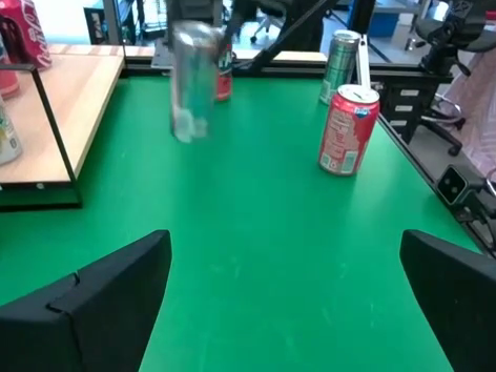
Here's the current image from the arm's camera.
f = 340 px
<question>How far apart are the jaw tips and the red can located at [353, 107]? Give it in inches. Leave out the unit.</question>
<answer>14.7</answer>
